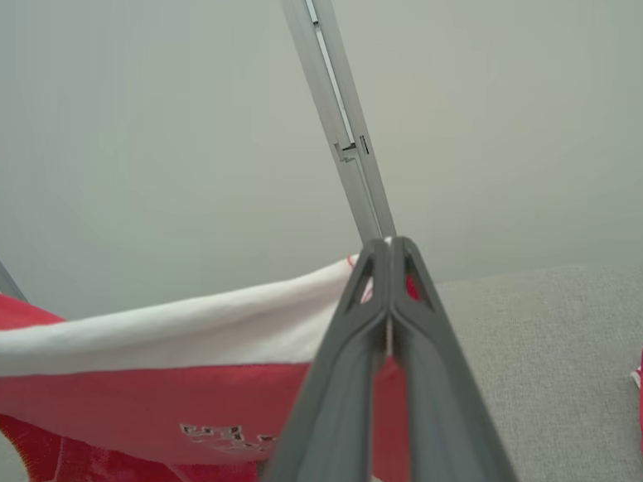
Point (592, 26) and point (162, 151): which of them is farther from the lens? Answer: point (162, 151)
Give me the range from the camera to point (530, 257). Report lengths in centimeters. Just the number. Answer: 72.0
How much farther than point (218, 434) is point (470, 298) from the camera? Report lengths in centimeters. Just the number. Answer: 27.0
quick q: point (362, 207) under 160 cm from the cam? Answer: yep
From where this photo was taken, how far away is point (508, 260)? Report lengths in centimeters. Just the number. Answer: 73.9
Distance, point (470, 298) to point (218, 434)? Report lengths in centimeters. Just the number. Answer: 33.9
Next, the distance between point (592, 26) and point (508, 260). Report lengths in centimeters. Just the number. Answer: 41.1
